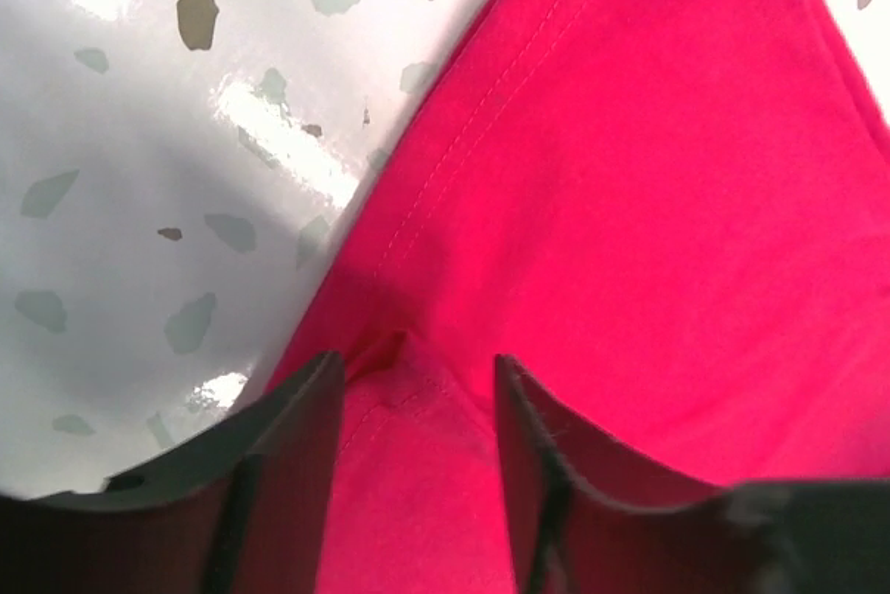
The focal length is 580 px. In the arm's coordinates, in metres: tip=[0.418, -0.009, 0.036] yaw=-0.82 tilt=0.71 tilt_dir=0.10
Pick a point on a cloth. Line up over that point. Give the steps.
Cloth: pixel (640, 195)
Going straight down, the gripper lands at: (381, 331)
Error right in the picture ≈ 0.098 m
Error up in the picture ≈ 0.033 m
Picture right, in the arm's axes = (cos(yaw), sin(yaw)) = (cos(-0.82), sin(-0.82)) = (0.682, -0.731)
Picture up, in the arm's axes = (-sin(yaw), cos(yaw)) = (0.731, 0.682)
Move = error right × picture right + error up × picture up = 0.098 × (0.682, -0.731) + 0.033 × (0.731, 0.682) = (0.091, -0.049) m
Goal = tip + move = (0.418, -0.009) + (0.091, -0.049) = (0.509, -0.058) m
Length of the move = √(0.091² + (-0.049)²) = 0.103 m
Lined up to begin with (within 0.02 m)? 0.103 ≥ 0.02, so no
